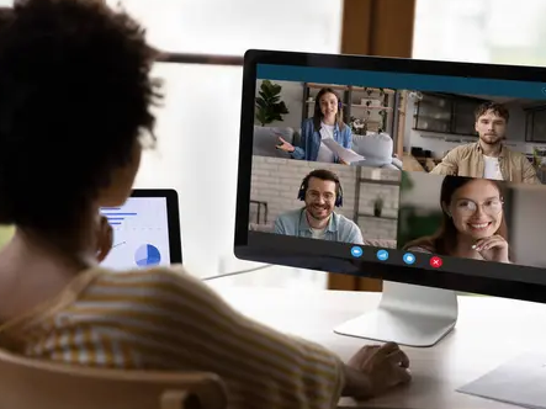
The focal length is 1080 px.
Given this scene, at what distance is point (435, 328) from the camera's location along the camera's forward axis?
1906mm

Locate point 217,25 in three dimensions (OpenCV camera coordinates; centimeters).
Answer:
(-14, -45, 268)

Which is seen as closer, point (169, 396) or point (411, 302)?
point (169, 396)

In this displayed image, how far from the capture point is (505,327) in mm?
1994

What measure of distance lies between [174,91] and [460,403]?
139 cm

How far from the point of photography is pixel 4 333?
121 centimetres

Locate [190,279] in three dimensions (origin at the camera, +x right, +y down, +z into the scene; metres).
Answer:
(-0.09, 0.08, 1.16)

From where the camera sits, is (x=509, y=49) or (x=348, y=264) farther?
(x=509, y=49)

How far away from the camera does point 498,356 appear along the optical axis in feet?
5.90

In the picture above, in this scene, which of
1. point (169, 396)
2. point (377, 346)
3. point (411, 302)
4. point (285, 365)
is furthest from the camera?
point (411, 302)

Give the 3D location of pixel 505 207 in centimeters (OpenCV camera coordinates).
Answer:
(39, 1, 179)

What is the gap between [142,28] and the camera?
125 cm

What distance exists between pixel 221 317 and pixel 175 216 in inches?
36.4

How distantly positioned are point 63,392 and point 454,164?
2.96 ft

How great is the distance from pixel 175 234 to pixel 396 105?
529mm

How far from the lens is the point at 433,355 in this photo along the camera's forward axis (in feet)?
5.86

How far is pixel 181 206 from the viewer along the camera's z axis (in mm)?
2746

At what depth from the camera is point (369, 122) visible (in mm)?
1863

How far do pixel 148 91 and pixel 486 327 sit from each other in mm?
984

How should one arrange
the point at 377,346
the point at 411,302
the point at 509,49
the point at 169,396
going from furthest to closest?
the point at 509,49
the point at 411,302
the point at 377,346
the point at 169,396

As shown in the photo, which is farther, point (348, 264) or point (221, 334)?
point (348, 264)

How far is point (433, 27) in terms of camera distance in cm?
266

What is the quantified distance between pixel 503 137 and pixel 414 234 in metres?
0.23
